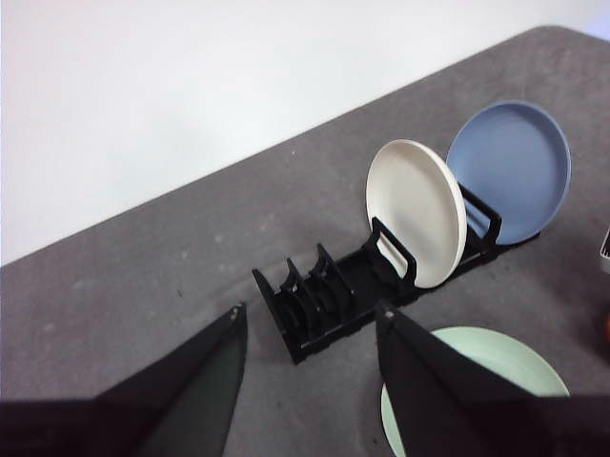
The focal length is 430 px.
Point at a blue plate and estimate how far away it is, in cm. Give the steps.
Position in the image: (511, 166)
Edge pixels: (481, 110), (550, 220)
Apparent span = √((550 − 481)² + (220 − 110)²) = 130 px
Physical span ≈ 18.4 cm
Depth = focal length × physical span / apparent span = 430 × 18.4 / 130 = 60.9 cm
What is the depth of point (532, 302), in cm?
57.2
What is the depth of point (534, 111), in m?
0.56
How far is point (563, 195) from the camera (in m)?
0.54
